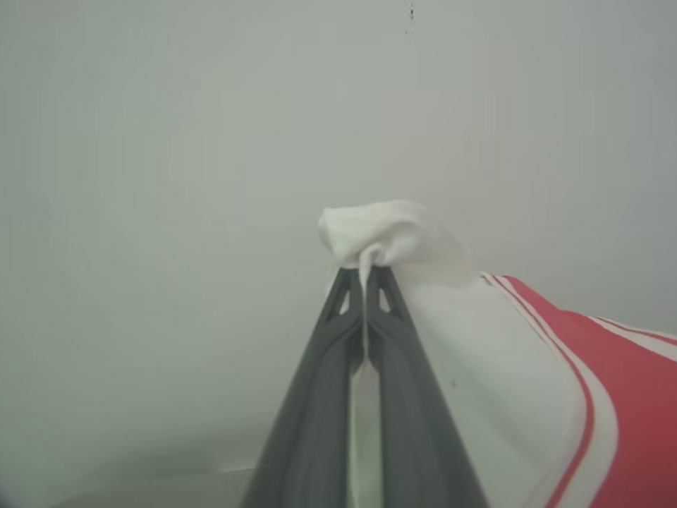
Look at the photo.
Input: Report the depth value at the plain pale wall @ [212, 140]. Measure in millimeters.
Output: I'd estimate 422 millimeters.
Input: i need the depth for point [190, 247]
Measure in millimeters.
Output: It's roughly 469 millimeters from the lens.
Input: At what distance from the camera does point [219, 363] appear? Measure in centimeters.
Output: Approximately 53.6 centimeters.
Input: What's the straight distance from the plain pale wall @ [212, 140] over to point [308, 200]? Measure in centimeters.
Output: 13.1 centimeters
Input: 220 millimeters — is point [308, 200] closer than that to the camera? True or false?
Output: false
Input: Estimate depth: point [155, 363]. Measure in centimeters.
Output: Maybe 53.8 centimeters.
